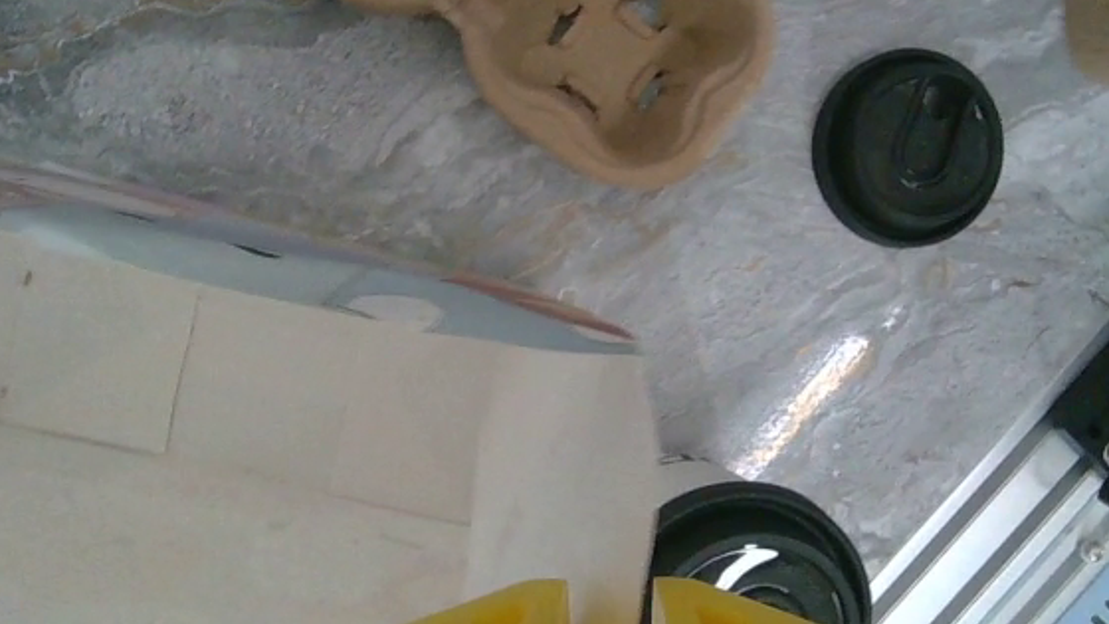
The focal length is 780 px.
1. will need to grip the black lid seen at (x=909, y=133), how wide is it
[mm] No need to be exact. Return JSON.
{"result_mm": 84}
2. What distance separates the black lid seen at (x=909, y=133) from the camera, in mm? No need to be exact. Return JSON.
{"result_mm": 342}
